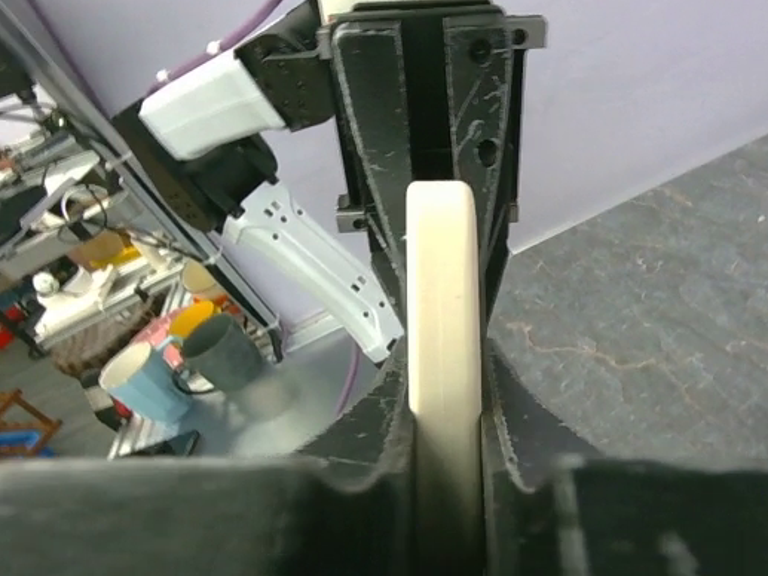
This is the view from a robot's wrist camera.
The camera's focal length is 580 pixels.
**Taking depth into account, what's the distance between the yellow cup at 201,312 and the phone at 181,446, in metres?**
0.208

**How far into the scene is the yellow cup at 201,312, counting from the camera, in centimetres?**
90.6

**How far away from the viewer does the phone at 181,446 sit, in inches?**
31.6

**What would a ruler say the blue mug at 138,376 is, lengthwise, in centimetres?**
12.9

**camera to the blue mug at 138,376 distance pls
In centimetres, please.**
80.0

